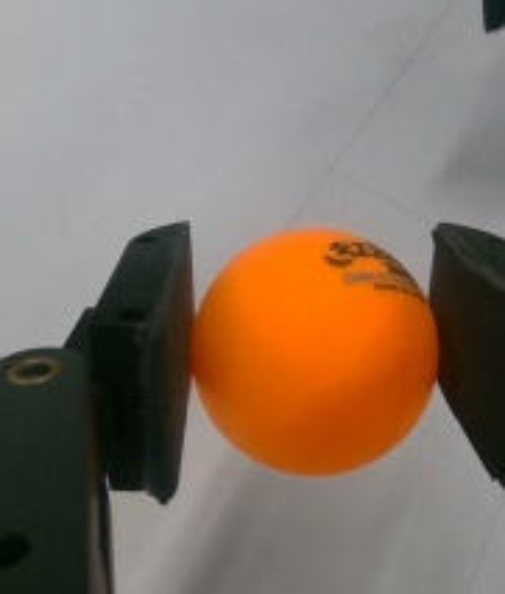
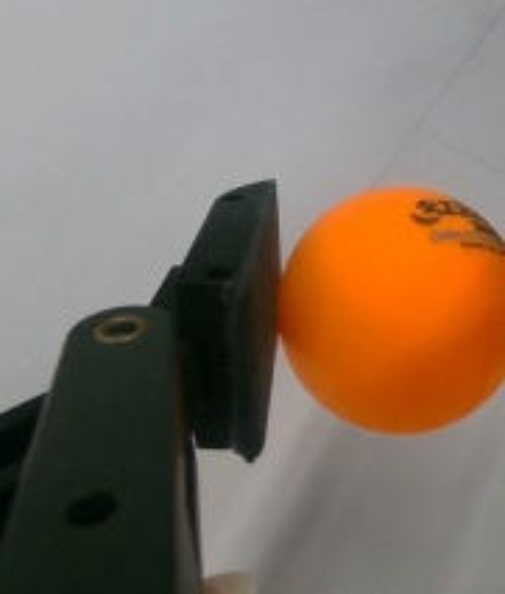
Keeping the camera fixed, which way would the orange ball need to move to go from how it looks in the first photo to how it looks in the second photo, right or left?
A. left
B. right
B
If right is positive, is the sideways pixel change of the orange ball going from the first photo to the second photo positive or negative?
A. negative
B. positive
B
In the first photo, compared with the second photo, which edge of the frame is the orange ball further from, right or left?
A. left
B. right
B
